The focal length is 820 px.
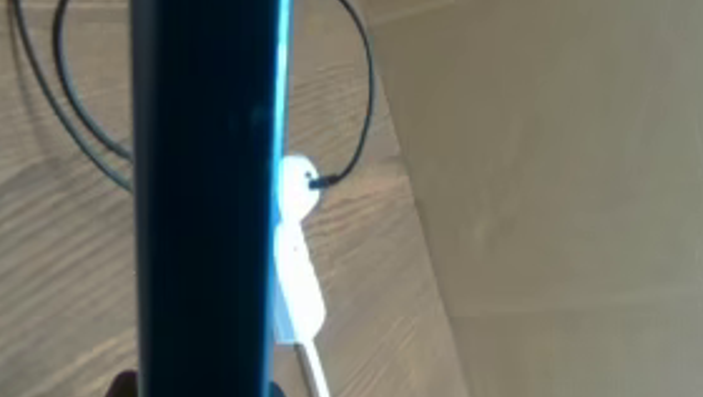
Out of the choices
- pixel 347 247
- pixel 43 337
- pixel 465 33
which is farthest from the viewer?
pixel 465 33

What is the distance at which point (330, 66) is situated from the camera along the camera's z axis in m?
0.887

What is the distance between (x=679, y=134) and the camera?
0.920 m

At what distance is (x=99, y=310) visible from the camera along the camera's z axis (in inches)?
19.68

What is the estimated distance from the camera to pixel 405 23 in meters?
0.991

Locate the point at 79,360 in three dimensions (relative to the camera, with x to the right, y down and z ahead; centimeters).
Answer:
(-16.3, 9.7, 47.7)

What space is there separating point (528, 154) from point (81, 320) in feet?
2.050

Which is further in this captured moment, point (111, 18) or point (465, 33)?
point (465, 33)

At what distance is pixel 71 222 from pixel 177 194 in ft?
1.518

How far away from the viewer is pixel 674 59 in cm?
90.1

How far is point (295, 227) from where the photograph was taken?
2.269 feet

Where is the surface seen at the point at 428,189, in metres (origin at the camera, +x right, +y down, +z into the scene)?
(0.089, -0.013, 1.032)

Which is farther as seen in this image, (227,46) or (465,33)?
(465,33)

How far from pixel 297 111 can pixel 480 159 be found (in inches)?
11.45

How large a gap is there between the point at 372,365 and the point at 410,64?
36.7 cm

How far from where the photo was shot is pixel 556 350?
1.028 meters

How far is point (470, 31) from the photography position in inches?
38.02

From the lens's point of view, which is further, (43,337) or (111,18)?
(111,18)

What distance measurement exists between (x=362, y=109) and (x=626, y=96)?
0.919 ft

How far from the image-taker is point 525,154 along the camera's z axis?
97.9 centimetres

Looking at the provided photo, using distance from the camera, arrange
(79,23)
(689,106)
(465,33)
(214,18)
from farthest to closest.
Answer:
1. (465,33)
2. (689,106)
3. (79,23)
4. (214,18)

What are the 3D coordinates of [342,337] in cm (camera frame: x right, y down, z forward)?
(-1.2, 13.0, 79.4)

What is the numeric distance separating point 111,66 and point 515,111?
1.798 ft
